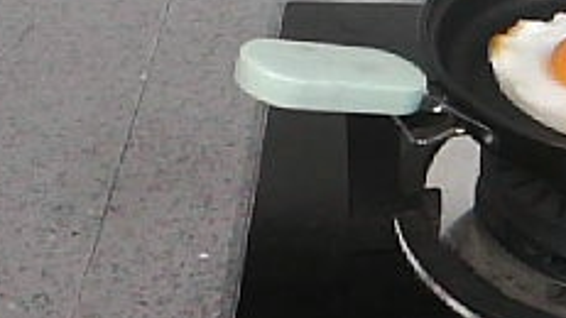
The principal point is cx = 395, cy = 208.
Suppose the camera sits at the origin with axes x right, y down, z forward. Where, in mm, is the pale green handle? (-31, -40, 361)
